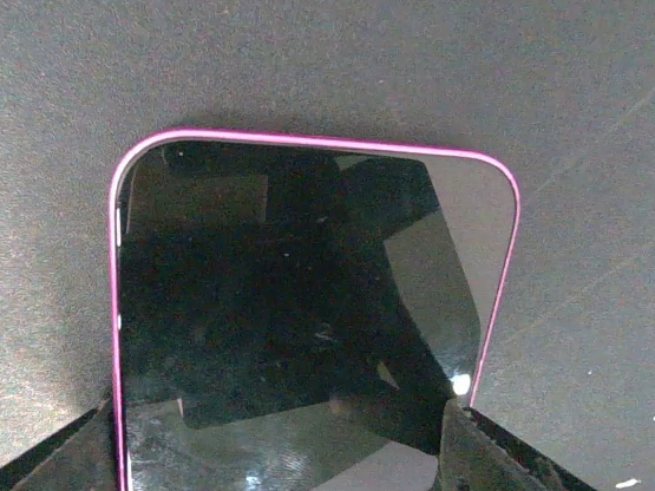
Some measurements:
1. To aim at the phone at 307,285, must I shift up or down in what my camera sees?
up
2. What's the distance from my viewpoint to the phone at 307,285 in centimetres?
8.4
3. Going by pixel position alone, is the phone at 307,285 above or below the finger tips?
above
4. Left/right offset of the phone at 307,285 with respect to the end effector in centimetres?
right 0.5
